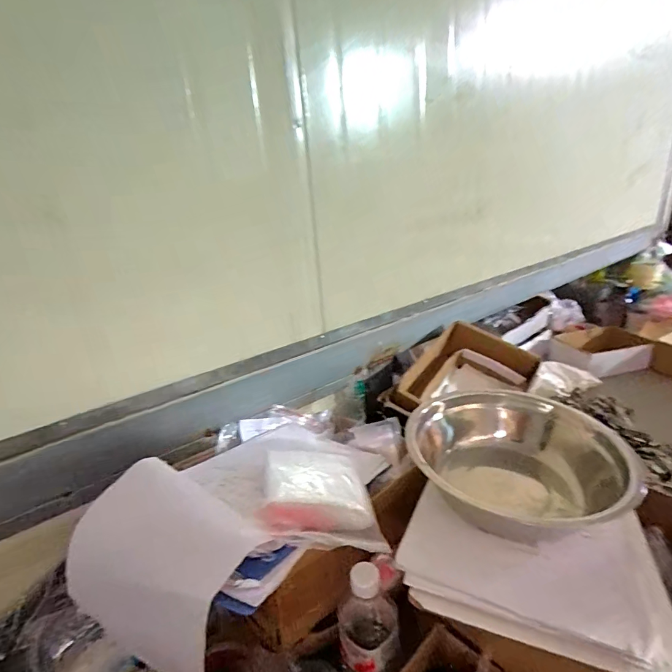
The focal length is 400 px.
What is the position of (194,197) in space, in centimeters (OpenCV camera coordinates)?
(-24.7, -24.3, 69.9)

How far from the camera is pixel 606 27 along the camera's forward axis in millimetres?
1230

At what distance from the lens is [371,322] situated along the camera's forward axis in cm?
82.3

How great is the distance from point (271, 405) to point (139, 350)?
0.826 feet

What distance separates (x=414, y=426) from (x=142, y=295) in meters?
0.39

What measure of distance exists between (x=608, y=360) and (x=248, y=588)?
126.4cm

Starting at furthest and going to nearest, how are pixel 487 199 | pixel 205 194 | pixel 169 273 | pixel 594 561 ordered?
1. pixel 487 199
2. pixel 205 194
3. pixel 169 273
4. pixel 594 561

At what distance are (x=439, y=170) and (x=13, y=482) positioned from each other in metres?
0.90

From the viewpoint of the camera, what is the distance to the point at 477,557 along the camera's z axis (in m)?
0.41

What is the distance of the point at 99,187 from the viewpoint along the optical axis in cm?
58.2

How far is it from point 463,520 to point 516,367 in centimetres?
52.2

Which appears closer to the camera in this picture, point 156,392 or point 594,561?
point 594,561

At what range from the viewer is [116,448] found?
57.4 centimetres

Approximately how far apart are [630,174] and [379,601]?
1713mm

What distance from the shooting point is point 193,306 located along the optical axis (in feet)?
1.85

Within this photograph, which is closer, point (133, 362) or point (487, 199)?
point (133, 362)

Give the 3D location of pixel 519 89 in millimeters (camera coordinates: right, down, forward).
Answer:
(466, -626, 1014)

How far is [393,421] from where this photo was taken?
68.2cm

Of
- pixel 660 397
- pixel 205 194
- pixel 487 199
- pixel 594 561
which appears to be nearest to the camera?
pixel 594 561

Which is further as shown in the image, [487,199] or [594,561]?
[487,199]

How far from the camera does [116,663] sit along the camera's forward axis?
0.53m

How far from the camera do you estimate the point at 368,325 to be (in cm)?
81.8

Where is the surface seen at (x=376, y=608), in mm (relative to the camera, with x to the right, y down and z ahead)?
(50, 331, 486)
